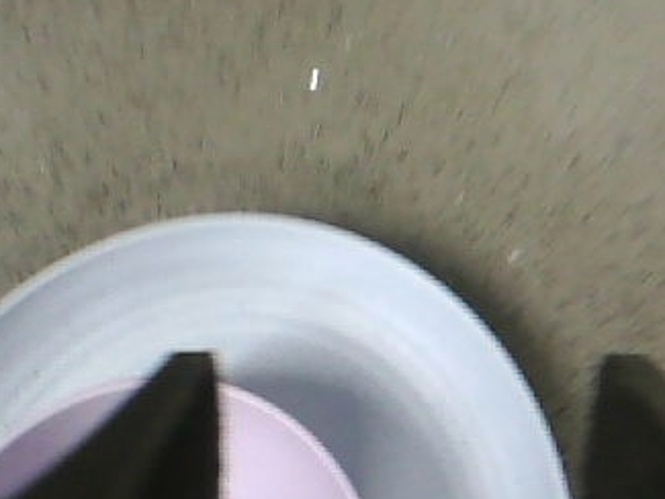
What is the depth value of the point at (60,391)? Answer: 35.1 centimetres
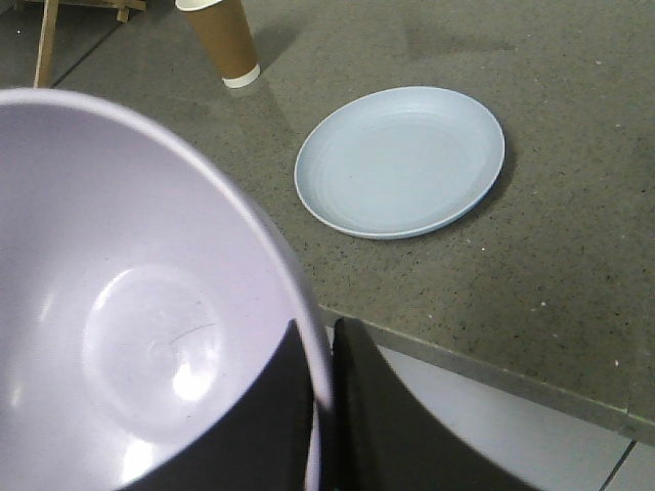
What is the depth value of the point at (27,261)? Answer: 15.2 centimetres
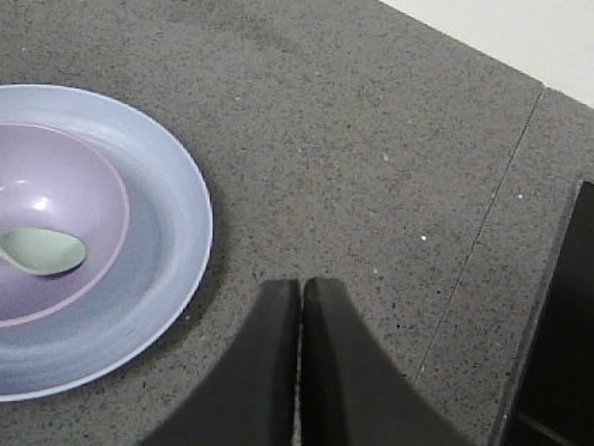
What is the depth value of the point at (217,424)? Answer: 7.6 centimetres
